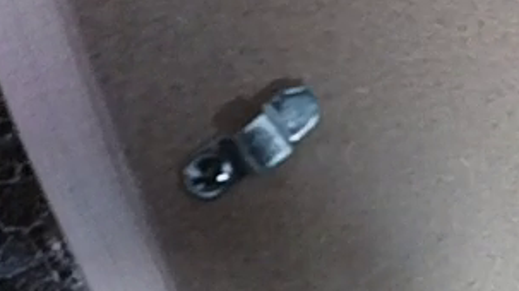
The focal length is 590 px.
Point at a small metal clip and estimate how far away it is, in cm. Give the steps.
Position in the image: (262, 144)
Edge pixels: (190, 194), (317, 101)
Span in the image = √((317 - 190)² + (194 - 101)²) = 157 px
True span ≈ 2.7 cm
Depth = focal length · true span / span in the image = 590 · 2.7 / 157 = 10.1 cm
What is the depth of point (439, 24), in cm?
10.4
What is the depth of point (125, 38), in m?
0.091
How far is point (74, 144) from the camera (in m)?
0.094
